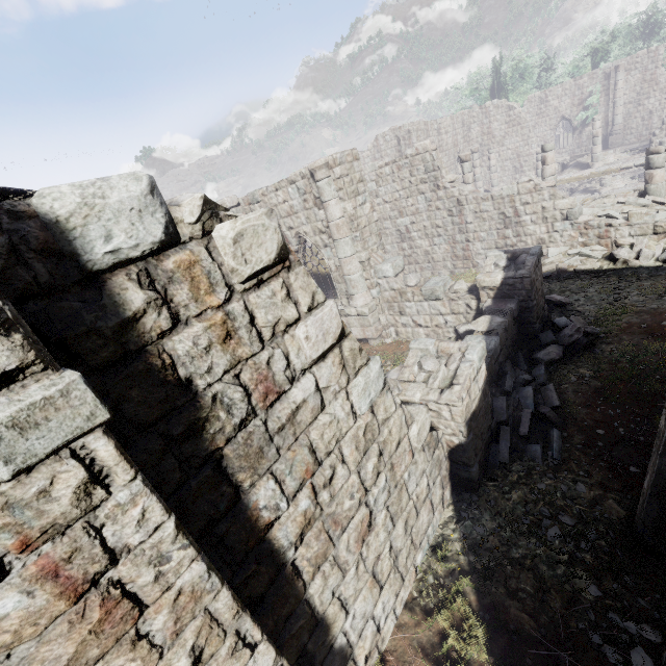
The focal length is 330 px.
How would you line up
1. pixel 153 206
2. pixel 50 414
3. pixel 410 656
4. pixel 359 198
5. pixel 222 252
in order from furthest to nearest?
1. pixel 359 198
2. pixel 410 656
3. pixel 222 252
4. pixel 153 206
5. pixel 50 414

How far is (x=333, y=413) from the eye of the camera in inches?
136

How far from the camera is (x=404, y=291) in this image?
11.1 m

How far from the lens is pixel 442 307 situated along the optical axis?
34.5 feet

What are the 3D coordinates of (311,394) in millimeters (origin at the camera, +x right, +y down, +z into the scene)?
(-206, 597, 3209)

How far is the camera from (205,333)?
7.76 ft

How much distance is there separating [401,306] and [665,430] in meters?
8.18

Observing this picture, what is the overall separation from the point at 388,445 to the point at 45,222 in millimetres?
3978

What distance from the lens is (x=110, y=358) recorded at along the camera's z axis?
1930mm

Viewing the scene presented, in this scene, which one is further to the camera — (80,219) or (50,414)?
(80,219)

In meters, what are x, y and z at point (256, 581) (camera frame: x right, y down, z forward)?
(-0.64, 2.07, 2.78)

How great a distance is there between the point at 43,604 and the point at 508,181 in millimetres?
36659

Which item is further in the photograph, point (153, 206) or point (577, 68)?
point (577, 68)

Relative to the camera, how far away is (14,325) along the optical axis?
4.36ft

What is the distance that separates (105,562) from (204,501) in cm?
83

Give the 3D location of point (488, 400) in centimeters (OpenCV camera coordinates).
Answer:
(289, 125, 619)

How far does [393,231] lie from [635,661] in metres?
16.6

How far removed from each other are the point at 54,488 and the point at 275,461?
1.67m

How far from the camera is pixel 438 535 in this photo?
5.48m

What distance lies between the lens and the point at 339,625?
3.67m

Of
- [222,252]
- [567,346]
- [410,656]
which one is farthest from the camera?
[567,346]

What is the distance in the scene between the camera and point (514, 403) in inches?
279

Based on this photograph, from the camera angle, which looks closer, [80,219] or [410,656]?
[80,219]
